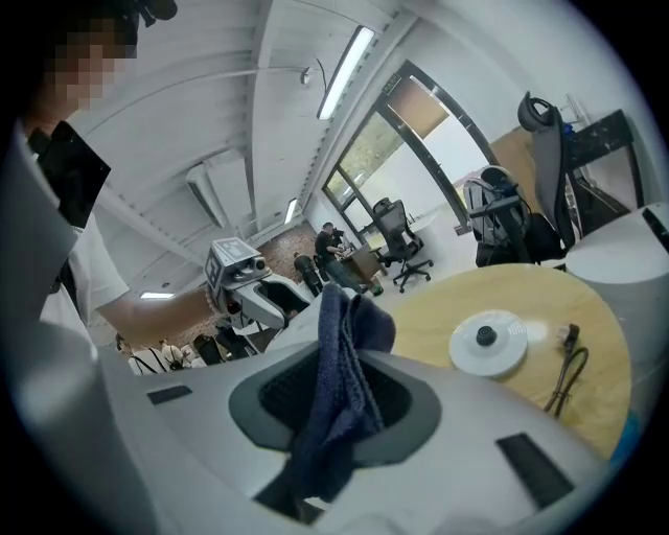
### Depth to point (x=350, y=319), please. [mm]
Maybe 106 millimetres.

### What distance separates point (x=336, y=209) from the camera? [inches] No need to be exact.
Roughly 166 inches from the viewpoint.

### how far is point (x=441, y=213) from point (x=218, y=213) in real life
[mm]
Around 3579 millimetres.

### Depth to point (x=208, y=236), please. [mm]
Depth: 2907 millimetres.

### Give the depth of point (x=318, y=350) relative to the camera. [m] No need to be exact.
0.09 metres.

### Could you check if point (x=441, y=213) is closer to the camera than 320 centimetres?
Yes

